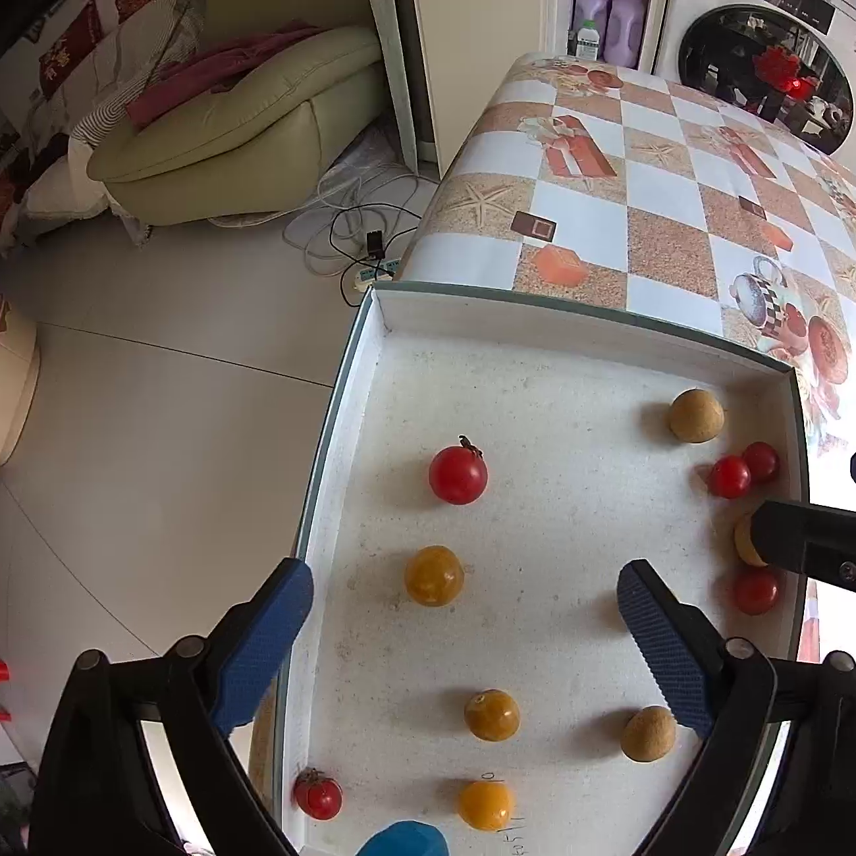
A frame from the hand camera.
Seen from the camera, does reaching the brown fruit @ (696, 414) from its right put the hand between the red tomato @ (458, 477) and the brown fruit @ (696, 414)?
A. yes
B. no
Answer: B.
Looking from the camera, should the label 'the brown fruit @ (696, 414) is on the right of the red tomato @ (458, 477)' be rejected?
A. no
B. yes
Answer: A.
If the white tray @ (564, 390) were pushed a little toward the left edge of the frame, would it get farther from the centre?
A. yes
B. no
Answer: B.
